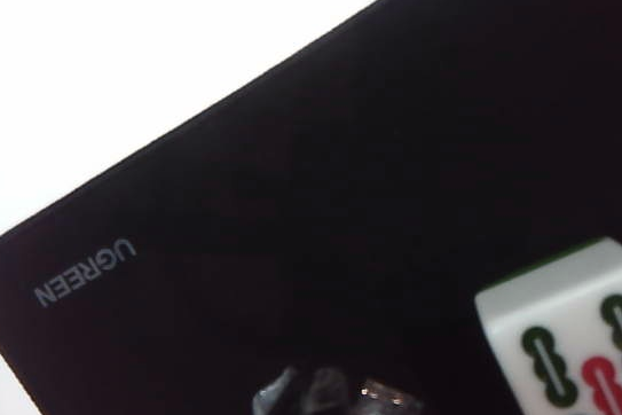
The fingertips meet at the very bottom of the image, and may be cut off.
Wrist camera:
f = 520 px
Question: With 3 in more along my pointing direction, would I still be short of the pale printed logo?
Answer: nope

Question: how far sideways is the pale printed logo from the tool tip
Give it in inches. Tell me briefly.
Answer: 2.9 in left, more or less.

